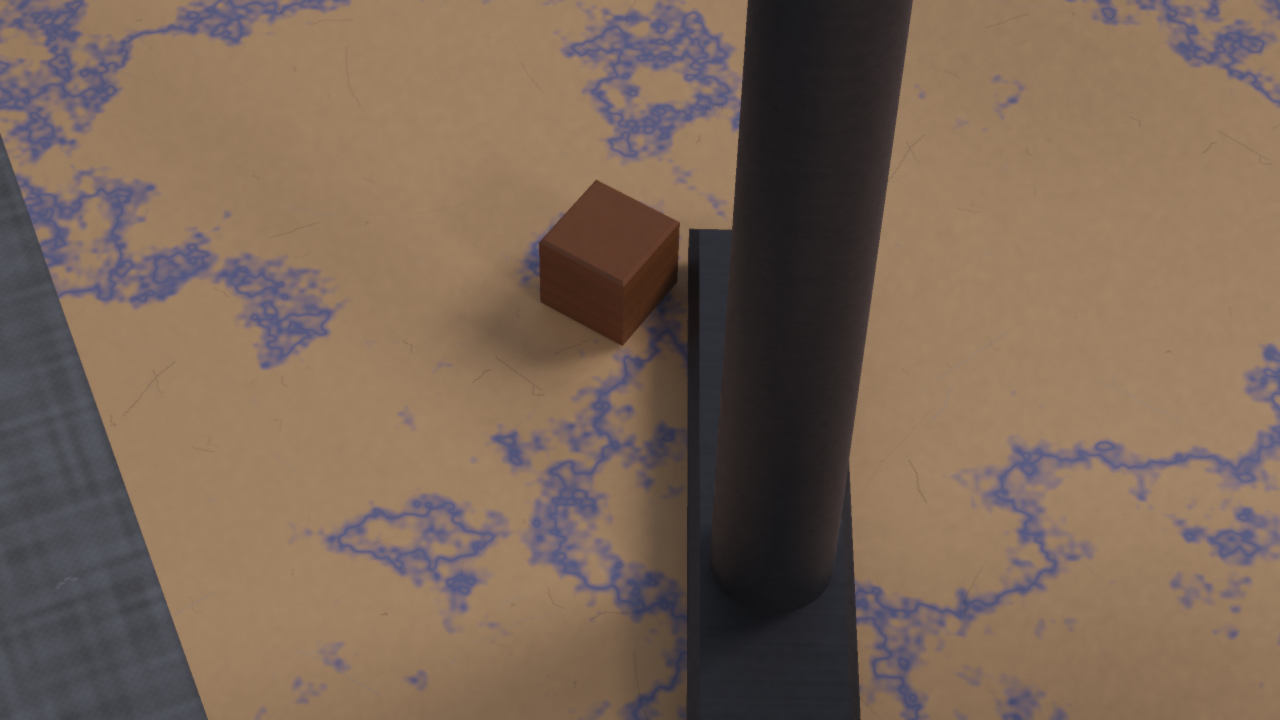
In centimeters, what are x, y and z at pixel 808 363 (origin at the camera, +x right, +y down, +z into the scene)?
(2.6, 0.1, 40.0)

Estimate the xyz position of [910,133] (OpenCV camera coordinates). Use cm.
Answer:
(5.7, -4.8, 54.6)

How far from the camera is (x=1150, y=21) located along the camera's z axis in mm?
567

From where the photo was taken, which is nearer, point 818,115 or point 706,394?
point 818,115

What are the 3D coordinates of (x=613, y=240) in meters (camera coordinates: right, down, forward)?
(-0.005, -0.023, 0.500)

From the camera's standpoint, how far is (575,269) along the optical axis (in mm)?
499

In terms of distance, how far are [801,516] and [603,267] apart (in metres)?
0.08

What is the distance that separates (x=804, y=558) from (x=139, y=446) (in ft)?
0.44

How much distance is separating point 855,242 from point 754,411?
0.144 feet

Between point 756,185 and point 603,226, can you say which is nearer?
point 756,185

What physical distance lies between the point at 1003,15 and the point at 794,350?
0.636 ft

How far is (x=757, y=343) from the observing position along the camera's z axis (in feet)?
1.31

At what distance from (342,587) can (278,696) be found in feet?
0.08

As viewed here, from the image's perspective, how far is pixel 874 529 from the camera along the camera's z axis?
484 mm

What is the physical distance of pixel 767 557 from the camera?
1.457 feet

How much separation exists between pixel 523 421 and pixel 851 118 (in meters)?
0.16

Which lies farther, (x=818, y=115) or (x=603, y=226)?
(x=603, y=226)

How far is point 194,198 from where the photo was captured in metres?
0.53

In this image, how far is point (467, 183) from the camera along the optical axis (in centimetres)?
53.5

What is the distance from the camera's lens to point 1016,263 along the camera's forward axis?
0.52 metres

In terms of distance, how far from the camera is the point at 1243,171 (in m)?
0.54
